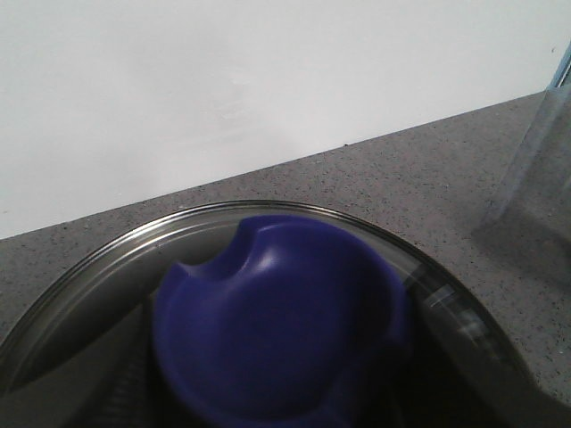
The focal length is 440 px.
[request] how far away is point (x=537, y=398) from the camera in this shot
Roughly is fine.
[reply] Estimated at 7 cm.
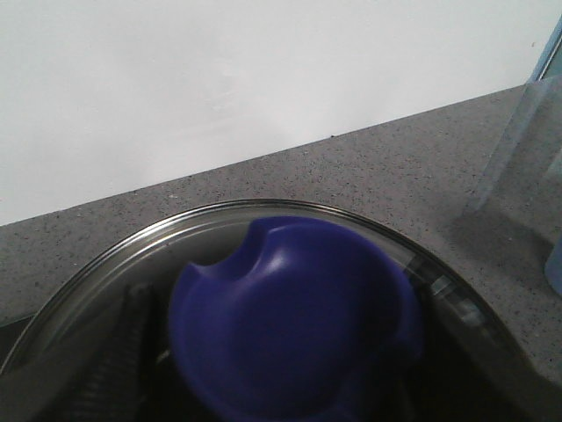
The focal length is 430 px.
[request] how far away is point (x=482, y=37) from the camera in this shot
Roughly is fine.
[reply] Estimated at 52 cm.
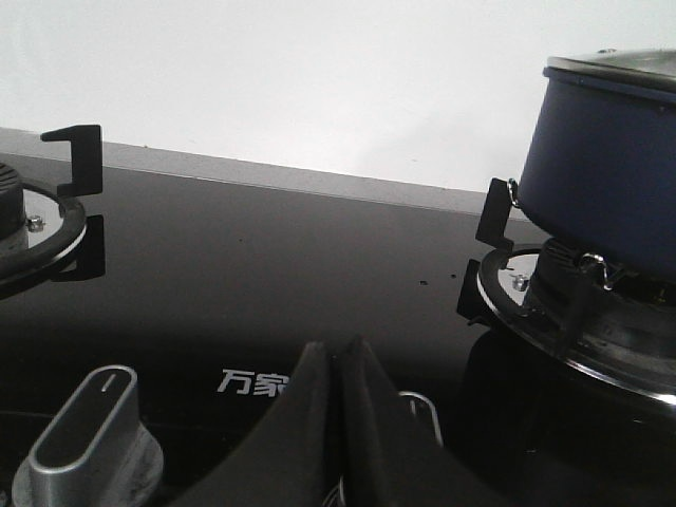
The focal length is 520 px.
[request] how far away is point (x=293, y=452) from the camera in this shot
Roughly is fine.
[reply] Estimated at 7 cm.
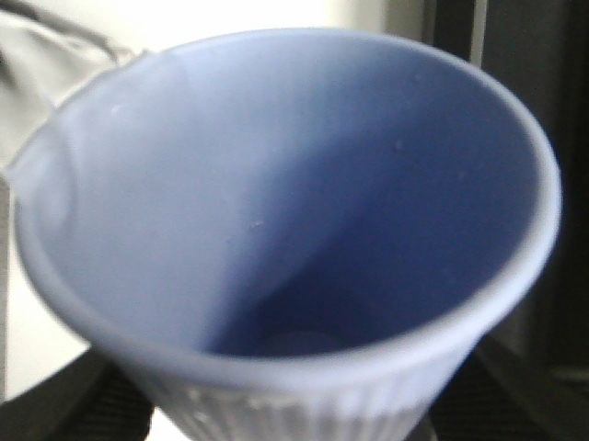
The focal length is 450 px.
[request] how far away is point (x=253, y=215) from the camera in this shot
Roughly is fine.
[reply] Estimated at 12 cm.
